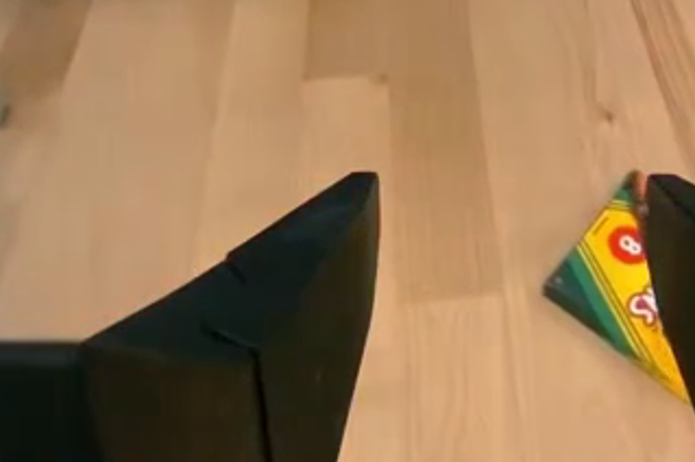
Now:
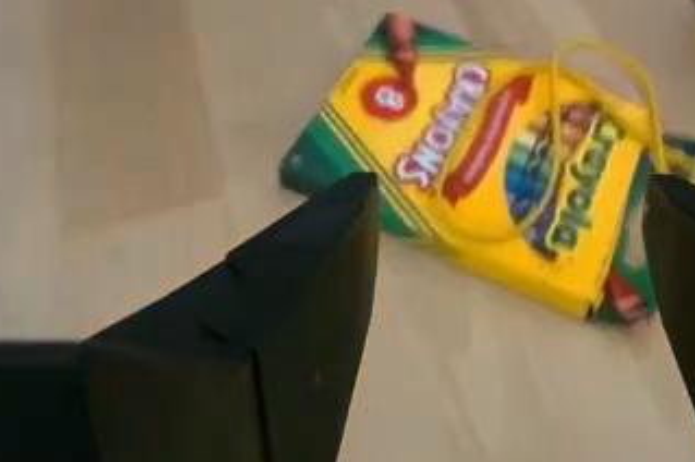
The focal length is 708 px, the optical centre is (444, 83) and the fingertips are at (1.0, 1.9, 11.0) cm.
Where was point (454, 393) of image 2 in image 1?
out of view
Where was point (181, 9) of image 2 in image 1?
[479, 136]
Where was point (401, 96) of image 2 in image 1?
[639, 246]
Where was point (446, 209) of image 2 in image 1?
[664, 343]
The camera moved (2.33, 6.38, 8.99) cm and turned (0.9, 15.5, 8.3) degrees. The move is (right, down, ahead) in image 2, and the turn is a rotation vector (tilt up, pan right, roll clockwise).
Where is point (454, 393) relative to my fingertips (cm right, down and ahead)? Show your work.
Same point in image 1: out of view, so can't triangulate
Depth by eye ~ 18.1 cm
Right of the camera = (x - centre x) * depth / focal length = (454 - 444) * 18.1 / 708 = 0.3 cm
Down from the camera = (y - centre y) * depth / focal length = (393 - 83) * 18.1 / 708 = 7.9 cm
Offset = (right, down, depth) - fingertips = (0.3, 7.9, 18.1) - (1.0, 1.9, 11.0) = (-0.7, 6.0, 7.1) cm
Between the fingers? no
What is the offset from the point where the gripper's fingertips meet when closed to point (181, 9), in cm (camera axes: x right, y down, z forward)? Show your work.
Same point in image 1: (479, 136)
Lens distortion: small
Without the rotation = (479, 136) rotated by (-0.9, -15.5, -8.3) degrees = (294, 157)
Parallax in y = 157 - 9 = 148 px
Pixels from centre = 157 - 83 = 74 px
Depth = (focal length * move down - pixels from centre * move ahead) / parallax = (708 * 6.38 - 74 * 8.99) / 148 = (4517.04 - 665.26) / 148 = 3851.78 / 148 = 26.0 cm
Right of the camera = (x - centre x) * depth / focal length = (181 - 444) * 26.0 / 708 = -9.7 cm
Down from the camera = (y - centre y) * depth / focal length = (9 - 83) * 26.0 / 708 = -2.7 cm
Offset = (right, down, depth) - fingertips = (-9.7, -2.7, 26.0) - (1.0, 1.9, 11.0) = (-10.7, -4.6, 15.0) cm
Between the fingers? no
